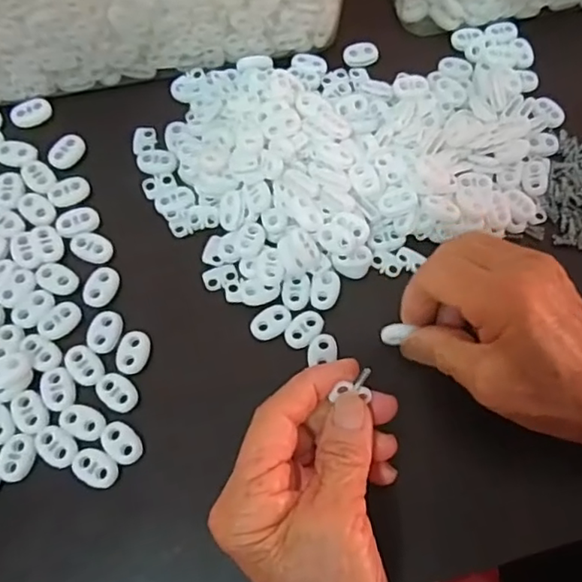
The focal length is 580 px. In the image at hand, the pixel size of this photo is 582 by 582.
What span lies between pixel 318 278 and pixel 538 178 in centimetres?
14.7

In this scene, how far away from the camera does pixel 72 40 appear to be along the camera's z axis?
349 millimetres

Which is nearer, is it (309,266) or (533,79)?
(309,266)

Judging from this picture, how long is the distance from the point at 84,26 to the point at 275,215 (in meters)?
0.14

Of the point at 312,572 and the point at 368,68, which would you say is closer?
the point at 312,572

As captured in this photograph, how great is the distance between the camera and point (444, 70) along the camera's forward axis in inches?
14.75

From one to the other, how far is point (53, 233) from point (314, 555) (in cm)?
23.0

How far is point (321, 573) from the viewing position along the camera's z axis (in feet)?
0.70

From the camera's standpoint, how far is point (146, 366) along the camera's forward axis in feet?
1.04

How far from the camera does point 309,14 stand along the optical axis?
14.26 inches

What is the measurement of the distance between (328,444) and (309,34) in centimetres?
26.3

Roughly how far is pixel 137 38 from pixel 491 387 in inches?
10.78

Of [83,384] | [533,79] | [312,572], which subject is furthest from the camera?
[533,79]

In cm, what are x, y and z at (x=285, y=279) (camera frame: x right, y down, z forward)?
(-0.1, -0.5, 32.4)

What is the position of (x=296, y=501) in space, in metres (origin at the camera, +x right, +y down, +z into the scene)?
(0.003, 0.083, 0.227)

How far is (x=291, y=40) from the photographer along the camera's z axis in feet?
1.24

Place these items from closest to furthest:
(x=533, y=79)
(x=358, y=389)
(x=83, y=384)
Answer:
(x=358, y=389) < (x=83, y=384) < (x=533, y=79)

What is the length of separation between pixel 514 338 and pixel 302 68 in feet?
0.77

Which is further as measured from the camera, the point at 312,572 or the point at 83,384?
the point at 83,384

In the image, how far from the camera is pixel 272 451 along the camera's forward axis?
0.761 feet

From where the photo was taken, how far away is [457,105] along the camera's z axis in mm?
357

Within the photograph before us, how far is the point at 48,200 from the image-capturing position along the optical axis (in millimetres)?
356

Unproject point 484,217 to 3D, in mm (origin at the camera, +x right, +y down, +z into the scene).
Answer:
(109, -41, 316)
